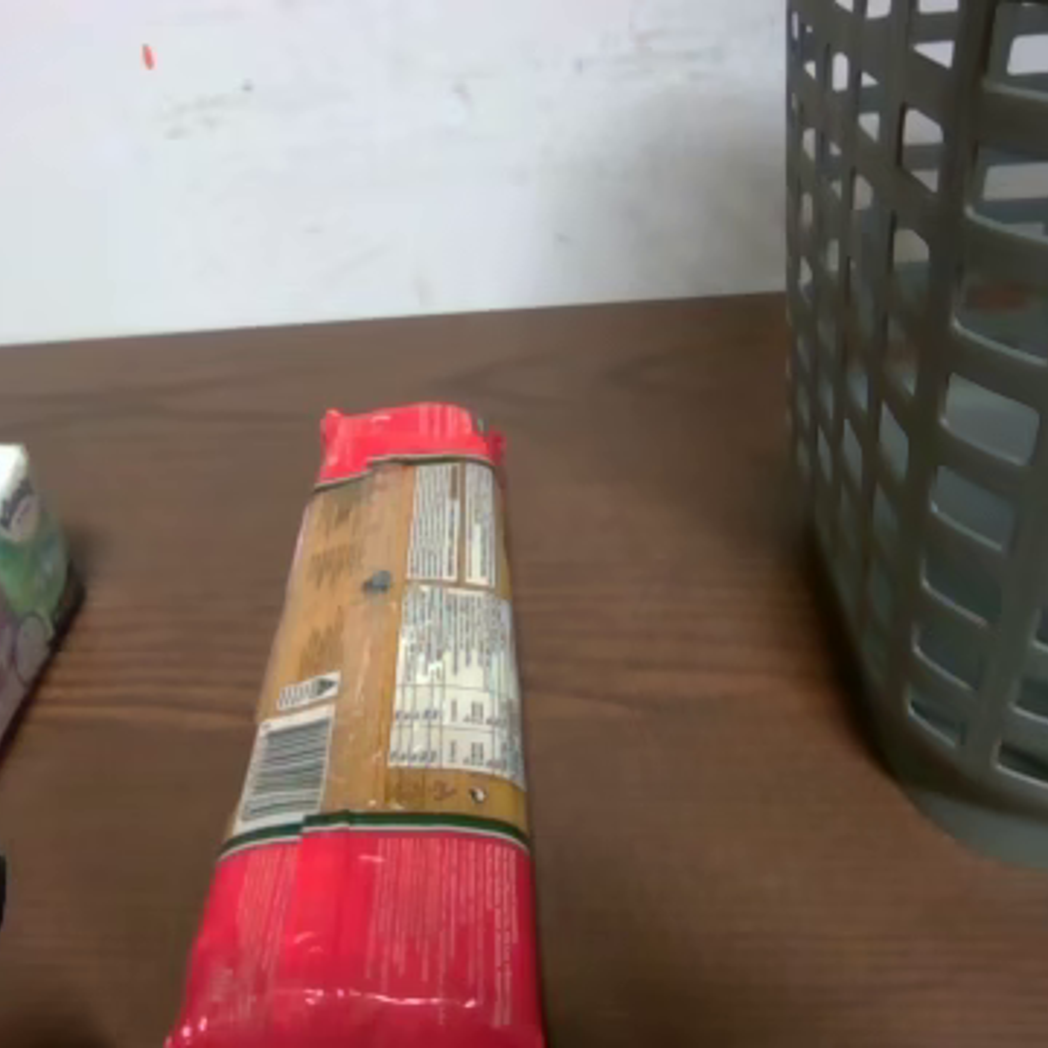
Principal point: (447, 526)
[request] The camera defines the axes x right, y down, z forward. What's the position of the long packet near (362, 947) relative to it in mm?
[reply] (-22, 103, 231)
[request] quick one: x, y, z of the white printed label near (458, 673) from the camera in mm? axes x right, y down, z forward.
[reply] (3, 48, 305)
